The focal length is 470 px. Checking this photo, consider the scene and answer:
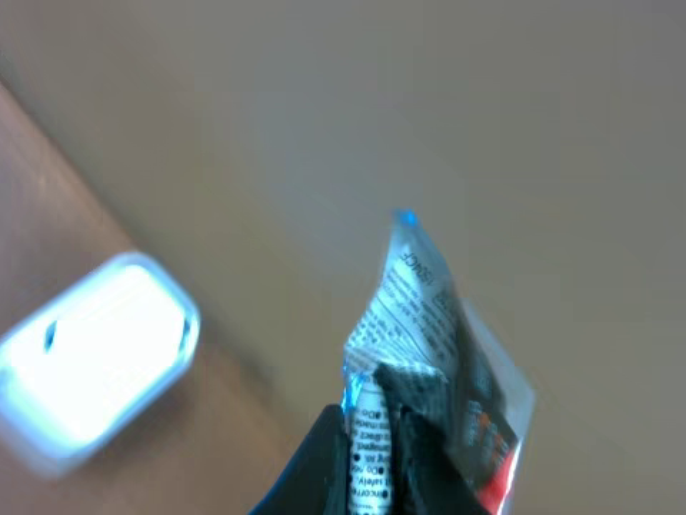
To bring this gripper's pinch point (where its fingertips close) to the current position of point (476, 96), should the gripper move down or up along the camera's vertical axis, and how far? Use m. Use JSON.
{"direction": "up", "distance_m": 0.141}

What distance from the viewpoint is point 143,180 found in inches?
18.40

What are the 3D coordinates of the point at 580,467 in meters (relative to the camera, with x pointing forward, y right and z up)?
(0.396, 0.211, -0.186)

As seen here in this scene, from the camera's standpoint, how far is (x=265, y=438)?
0.487 meters

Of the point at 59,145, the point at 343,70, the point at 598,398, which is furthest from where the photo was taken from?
the point at 59,145

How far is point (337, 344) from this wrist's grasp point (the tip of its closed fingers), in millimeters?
365

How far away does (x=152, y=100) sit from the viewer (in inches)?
16.53

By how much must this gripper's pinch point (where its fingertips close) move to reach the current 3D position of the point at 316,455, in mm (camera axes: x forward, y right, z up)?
(-24, -10, 5)

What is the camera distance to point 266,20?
342 mm

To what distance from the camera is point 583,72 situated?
0.883 ft

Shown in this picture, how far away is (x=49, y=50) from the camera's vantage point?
0.443 m

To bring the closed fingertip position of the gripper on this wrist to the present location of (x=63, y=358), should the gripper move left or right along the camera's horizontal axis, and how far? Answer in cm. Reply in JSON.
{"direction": "left", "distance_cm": 19.9}

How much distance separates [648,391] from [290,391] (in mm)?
342

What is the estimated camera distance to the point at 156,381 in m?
0.359

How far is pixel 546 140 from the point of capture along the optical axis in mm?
294

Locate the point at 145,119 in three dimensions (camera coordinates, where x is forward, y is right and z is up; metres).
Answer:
(0.434, -0.180, 0.126)

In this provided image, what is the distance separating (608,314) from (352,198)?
0.698 ft

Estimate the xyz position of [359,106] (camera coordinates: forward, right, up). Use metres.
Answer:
(0.340, 0.013, 0.111)

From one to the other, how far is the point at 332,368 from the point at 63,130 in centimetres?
36.1

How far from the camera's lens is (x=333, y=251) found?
0.409m

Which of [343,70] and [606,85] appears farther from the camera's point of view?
[343,70]

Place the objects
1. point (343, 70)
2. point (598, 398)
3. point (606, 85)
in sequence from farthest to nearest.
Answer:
1. point (598, 398)
2. point (343, 70)
3. point (606, 85)

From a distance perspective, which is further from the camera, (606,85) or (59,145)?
(59,145)

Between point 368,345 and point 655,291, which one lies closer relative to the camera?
point 368,345

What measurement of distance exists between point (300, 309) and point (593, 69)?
1.034ft

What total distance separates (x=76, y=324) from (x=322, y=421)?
319 millimetres

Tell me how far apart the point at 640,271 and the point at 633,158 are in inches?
3.14
